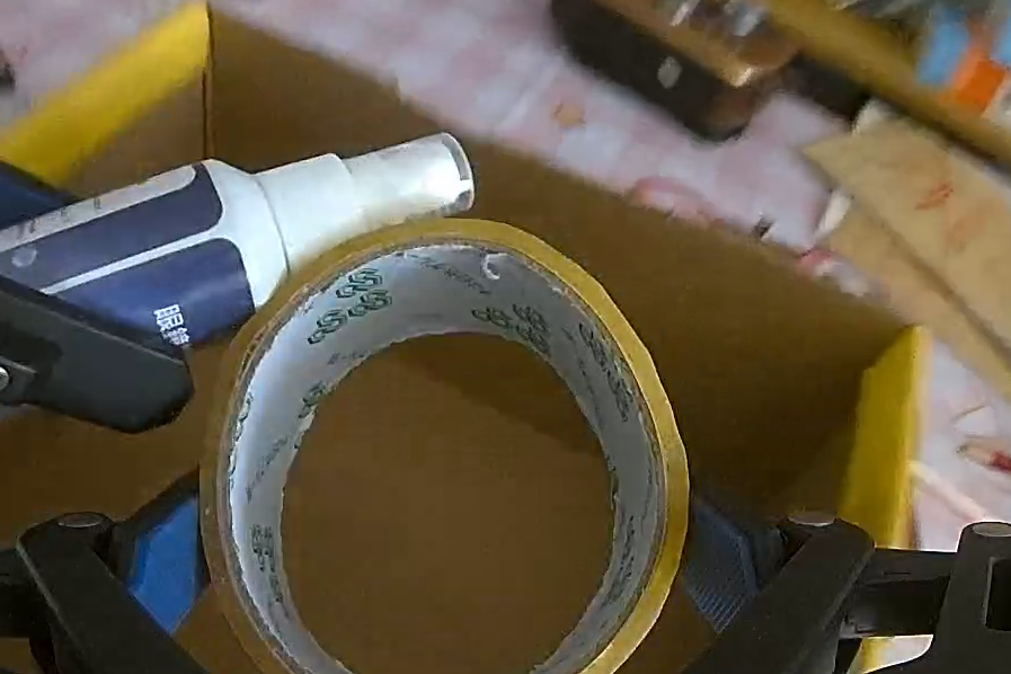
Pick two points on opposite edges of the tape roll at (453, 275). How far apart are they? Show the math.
True size ≈ 7.2 cm
Edge pixels: (203, 463), (685, 463)
Size in the image = 685 - 203 = 482 px
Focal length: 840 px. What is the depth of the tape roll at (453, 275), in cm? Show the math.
Depth = focal length · true size / size in the image = 840 · 7.2 / 482 = 12.5 cm
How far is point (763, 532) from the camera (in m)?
0.098
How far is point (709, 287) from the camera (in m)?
0.227
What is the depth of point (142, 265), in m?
0.131
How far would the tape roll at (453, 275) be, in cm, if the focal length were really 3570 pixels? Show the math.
Depth = focal length · true size / size in the image = 3570 · 7.2 / 482 = 53.3 cm
